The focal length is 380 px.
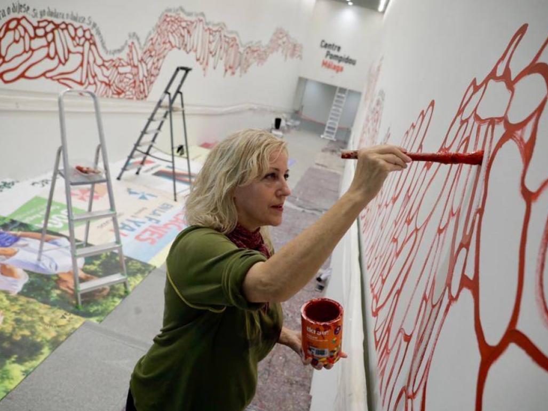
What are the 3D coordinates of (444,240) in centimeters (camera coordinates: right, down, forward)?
(44, 9, 97)

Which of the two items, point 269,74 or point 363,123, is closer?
point 363,123

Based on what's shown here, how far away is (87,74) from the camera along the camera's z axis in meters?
4.59

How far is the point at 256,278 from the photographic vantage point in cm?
82

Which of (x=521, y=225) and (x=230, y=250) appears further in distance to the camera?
(x=230, y=250)

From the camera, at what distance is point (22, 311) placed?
2543mm

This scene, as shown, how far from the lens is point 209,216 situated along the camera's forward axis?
1112 mm

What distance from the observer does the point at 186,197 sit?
152cm

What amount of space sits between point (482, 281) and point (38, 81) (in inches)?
182

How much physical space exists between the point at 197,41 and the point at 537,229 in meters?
7.02

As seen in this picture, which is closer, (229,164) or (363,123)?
(229,164)

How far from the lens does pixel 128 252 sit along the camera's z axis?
3.62 metres

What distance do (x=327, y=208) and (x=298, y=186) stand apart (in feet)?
4.08

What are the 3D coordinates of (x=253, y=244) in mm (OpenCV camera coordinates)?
(-69, 130, 1256)

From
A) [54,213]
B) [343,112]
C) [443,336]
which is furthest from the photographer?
[343,112]

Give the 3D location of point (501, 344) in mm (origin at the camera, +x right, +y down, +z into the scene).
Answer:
(355, 217, 592)

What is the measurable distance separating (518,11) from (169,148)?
6.49 metres

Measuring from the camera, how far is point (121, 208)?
14.6 feet

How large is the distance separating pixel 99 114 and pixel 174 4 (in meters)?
3.53

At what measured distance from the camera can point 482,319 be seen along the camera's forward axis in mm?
669

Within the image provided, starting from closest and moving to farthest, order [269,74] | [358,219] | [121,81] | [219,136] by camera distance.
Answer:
[358,219], [121,81], [219,136], [269,74]

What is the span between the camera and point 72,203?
13.6ft

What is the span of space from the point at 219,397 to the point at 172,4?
19.3 feet
